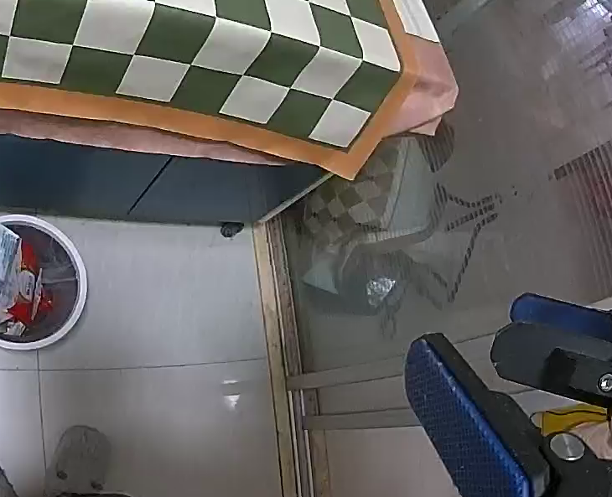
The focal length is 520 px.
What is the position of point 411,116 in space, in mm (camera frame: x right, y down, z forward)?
(171, -200, 781)

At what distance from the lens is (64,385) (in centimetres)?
99.2

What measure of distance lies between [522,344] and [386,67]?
60.8 cm

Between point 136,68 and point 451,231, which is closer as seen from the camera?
point 136,68

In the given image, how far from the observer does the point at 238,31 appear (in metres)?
0.545

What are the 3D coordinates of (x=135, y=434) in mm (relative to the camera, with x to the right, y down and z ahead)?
(-360, 427, 1055)

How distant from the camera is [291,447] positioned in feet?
4.214

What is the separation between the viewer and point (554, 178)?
78.2cm

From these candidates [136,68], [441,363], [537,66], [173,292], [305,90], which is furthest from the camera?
[173,292]

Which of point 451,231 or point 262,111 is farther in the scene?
point 451,231

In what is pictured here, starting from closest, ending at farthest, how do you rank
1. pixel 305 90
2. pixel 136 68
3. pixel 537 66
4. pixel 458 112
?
pixel 136 68 < pixel 305 90 < pixel 537 66 < pixel 458 112

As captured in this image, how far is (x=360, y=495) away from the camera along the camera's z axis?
1.296m

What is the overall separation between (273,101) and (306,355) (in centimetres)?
81.3

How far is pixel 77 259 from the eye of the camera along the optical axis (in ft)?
2.776

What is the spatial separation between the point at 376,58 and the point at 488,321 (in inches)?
20.03

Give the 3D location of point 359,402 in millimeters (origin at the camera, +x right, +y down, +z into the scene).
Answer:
(132, 349, 1133)

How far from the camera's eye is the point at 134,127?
2.124ft

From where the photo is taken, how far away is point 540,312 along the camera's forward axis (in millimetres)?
225

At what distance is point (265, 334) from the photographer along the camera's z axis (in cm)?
133.6

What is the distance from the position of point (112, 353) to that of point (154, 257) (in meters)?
0.260

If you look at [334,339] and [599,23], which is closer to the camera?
[599,23]

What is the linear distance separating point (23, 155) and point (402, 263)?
764 millimetres

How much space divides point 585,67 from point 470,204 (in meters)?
0.332
